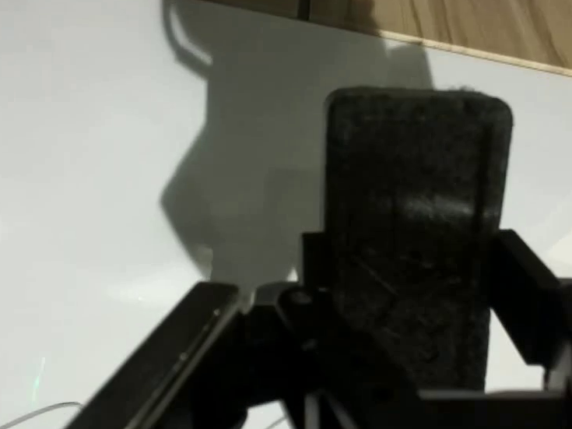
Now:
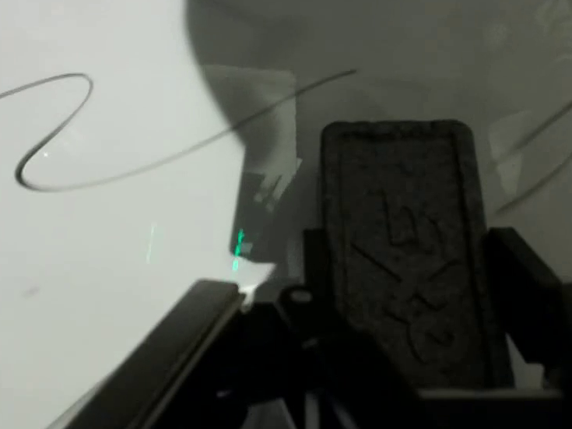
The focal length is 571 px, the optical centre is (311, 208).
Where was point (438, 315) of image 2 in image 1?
moved
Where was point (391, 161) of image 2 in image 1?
moved
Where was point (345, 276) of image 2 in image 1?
moved
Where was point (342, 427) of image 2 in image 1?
on the gripper
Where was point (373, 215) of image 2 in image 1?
moved
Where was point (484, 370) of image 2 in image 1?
moved
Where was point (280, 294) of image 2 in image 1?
on the gripper
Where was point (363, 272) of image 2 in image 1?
moved
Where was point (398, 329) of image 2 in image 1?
moved
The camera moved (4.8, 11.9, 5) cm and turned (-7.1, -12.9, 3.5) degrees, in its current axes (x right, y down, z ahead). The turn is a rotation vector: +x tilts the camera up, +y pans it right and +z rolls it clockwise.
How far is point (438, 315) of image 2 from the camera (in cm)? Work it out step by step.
In image 1: it moved, so can't triangulate
Depth ≈ 15.1 cm
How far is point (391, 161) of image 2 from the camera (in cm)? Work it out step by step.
In image 1: it moved, so can't triangulate
Depth ≈ 17.4 cm
